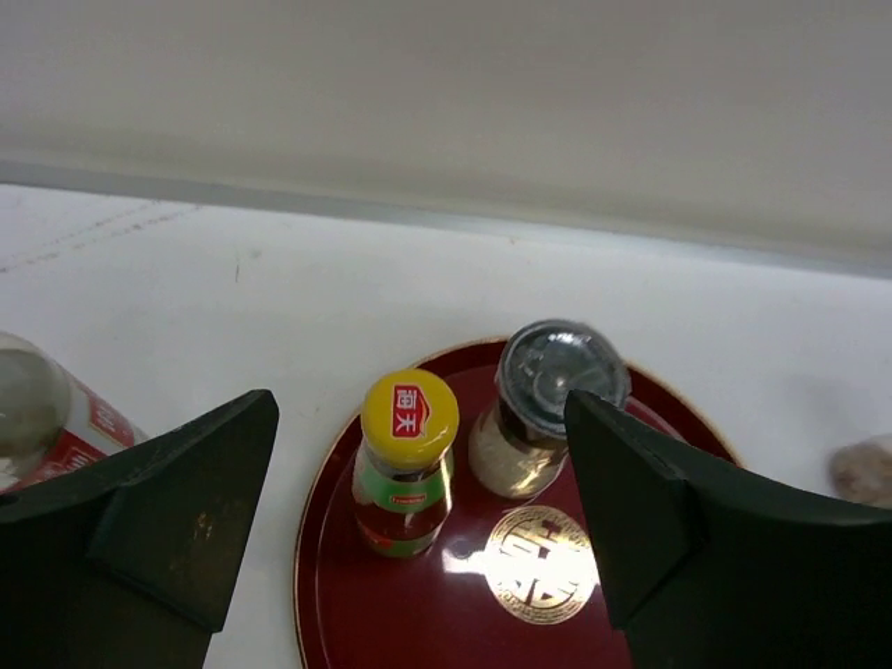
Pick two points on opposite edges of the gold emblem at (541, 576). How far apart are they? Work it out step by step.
Actual span ≈ 7.0 cm
Edge pixels: (541, 506), (541, 623)
Span in pixels = 623 - 506 = 117 px
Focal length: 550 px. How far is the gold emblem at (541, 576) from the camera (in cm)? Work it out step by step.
Distance from the camera = focal length · actual span / span in pixels = 550 · 7.0 / 117 = 32.9 cm
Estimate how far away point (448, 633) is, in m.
0.320
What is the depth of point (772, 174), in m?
0.416
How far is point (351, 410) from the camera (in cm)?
38.4
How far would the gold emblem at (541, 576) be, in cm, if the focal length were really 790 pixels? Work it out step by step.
Distance from the camera = focal length · actual span / span in pixels = 790 · 7.0 / 117 = 47.3 cm
